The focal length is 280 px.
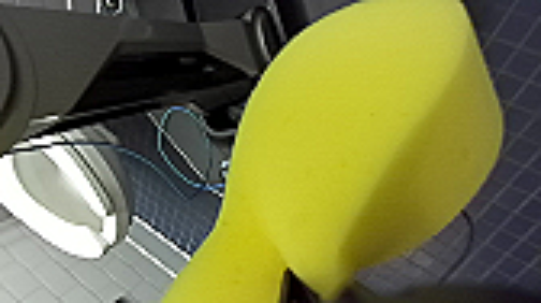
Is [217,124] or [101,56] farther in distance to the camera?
[217,124]

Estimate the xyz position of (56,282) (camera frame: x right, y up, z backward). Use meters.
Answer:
(-0.754, -0.468, -1.020)

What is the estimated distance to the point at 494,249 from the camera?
63.7 cm

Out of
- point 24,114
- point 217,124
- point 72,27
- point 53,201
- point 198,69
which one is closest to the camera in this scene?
point 24,114

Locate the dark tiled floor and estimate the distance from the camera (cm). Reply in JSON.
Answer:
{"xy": [503, 217], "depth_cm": 60.8}

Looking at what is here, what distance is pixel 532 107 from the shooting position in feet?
1.74

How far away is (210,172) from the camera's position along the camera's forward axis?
604 millimetres

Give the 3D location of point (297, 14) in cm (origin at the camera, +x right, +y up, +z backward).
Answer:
(5.7, 22.7, -45.6)

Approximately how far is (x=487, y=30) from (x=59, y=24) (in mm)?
661

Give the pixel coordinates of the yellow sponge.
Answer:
(362, 153)

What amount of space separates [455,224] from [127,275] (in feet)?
3.59

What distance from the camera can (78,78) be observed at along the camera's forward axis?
0.20 meters

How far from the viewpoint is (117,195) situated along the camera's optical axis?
672 mm

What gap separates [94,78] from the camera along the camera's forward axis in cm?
22.0

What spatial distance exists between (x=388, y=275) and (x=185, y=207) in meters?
0.67

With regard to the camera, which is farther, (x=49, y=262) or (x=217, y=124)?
(x=49, y=262)

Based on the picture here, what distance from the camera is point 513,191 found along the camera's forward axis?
23.03 inches

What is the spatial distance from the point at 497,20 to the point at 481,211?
0.39 m

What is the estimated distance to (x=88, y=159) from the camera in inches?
25.44
